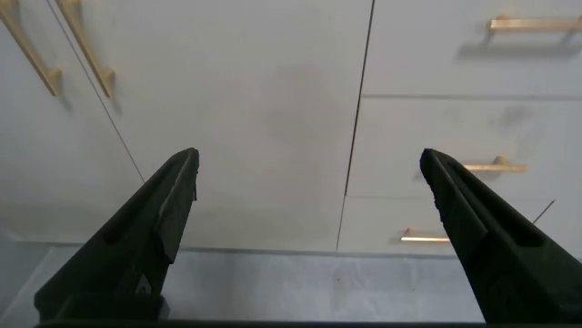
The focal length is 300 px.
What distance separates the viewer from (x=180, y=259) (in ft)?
2.604

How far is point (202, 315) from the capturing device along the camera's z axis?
0.703 metres
